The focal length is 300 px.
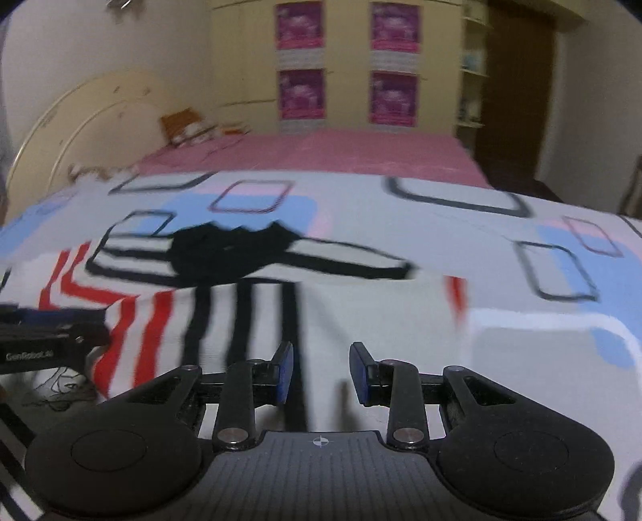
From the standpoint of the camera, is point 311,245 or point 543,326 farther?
point 311,245

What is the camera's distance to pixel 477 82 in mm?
2041

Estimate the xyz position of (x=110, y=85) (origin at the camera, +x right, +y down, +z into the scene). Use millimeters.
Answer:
(-1112, -1006, 1028)

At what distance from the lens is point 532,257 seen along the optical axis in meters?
0.30

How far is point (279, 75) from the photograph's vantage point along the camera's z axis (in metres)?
2.01

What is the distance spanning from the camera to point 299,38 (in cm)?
178.6

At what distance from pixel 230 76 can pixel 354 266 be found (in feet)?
8.36

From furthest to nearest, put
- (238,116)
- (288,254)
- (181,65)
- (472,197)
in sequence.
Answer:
(238,116), (181,65), (472,197), (288,254)

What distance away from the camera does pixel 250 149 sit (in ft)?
5.33

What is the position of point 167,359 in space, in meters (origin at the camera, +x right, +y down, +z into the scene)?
(-0.119, 0.063, 0.203)

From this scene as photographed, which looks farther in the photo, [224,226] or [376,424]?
[224,226]

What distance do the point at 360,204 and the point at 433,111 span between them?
2.20 m

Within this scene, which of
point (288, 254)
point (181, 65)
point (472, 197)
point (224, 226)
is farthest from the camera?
point (181, 65)

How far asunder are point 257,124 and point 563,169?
294.0cm

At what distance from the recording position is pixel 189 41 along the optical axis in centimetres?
155.8

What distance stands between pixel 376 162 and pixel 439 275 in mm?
1099

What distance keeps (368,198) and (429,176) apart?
843 millimetres

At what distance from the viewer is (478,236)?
33.8cm

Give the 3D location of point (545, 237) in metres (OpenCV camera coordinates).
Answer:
(0.323, -0.058, 0.341)

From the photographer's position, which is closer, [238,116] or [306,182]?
[306,182]

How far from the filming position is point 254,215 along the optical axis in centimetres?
38.8

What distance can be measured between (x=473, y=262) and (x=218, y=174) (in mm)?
467

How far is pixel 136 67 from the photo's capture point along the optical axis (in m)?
1.17
